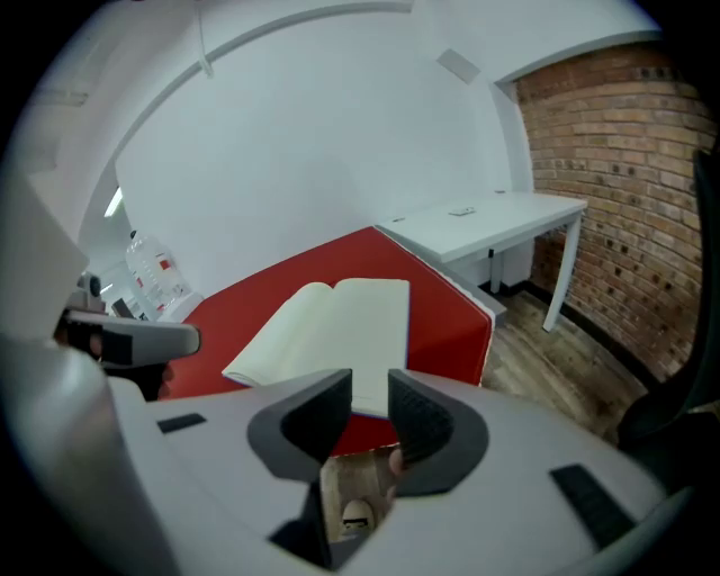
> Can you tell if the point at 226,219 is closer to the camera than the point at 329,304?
No
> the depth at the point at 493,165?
691mm
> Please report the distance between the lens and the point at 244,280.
760mm
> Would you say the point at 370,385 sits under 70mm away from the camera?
No
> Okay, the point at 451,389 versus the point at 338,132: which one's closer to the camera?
The point at 451,389
